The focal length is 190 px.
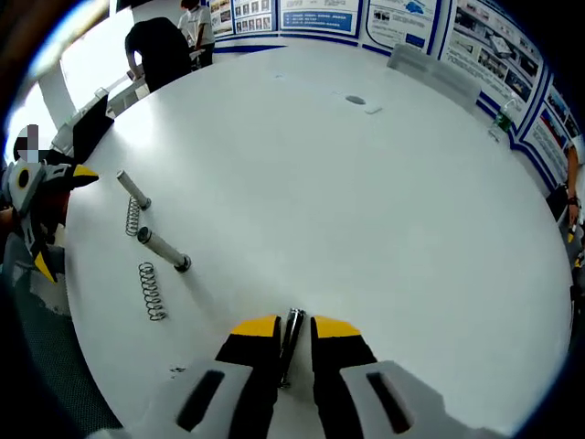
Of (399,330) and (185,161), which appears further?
(185,161)

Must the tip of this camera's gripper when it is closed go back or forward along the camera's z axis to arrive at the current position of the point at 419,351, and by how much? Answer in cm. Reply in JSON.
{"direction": "back", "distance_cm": 1.8}

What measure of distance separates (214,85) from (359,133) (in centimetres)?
38.7

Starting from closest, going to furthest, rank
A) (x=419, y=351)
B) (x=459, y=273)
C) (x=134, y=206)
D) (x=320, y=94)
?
(x=419, y=351) < (x=459, y=273) < (x=134, y=206) < (x=320, y=94)

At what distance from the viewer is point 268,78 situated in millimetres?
358

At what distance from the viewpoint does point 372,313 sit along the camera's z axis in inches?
5.01

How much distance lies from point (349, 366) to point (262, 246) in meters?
0.113

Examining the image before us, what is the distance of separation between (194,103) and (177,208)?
0.287m

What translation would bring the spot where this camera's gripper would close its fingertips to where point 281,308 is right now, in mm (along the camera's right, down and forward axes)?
(-15, -2, 5)

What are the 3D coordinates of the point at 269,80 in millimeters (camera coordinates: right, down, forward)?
(-62, -338, 351)

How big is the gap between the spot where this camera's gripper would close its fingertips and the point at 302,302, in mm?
9

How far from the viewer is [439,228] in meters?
0.164

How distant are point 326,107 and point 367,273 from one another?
26.7 centimetres

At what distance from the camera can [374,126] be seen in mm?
249

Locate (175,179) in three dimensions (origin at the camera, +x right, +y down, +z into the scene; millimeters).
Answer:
(-142, -55, 192)

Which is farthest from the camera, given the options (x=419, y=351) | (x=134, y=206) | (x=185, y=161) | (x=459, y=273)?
(x=185, y=161)

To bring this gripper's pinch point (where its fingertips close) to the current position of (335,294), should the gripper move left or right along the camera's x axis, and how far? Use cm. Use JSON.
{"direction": "right", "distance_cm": 2.5}

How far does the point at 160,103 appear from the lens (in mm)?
342

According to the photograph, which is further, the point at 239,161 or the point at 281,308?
the point at 239,161

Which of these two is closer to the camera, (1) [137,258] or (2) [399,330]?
(2) [399,330]

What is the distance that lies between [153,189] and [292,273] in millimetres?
196

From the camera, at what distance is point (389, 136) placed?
0.238 m

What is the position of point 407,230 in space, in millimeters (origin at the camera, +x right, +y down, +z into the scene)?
(106, 5, 162)

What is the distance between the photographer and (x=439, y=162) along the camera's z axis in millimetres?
219

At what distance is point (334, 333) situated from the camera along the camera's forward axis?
86mm

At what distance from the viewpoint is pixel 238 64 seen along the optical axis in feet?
1.550

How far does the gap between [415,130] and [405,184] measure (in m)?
0.160
